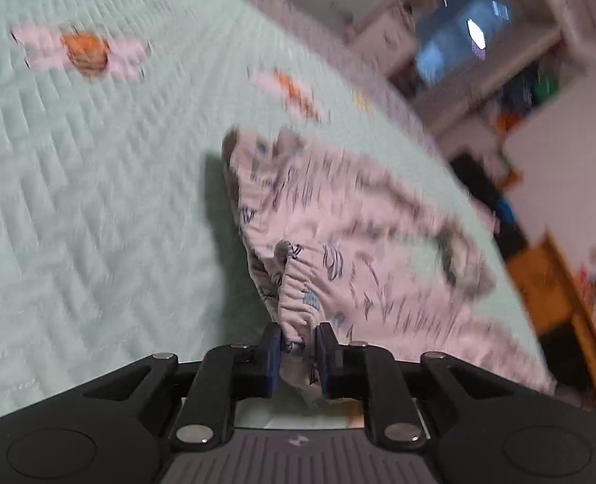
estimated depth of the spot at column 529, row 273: 145.8cm
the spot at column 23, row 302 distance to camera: 12.2cm
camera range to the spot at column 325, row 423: 20.2cm
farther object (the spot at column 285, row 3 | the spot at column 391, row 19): the spot at column 391, row 19
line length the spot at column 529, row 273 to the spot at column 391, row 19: 193.1cm
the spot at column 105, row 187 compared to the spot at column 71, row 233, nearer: the spot at column 71, row 233
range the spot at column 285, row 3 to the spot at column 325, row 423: 141.9cm
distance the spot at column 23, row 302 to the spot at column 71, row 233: 4.9cm
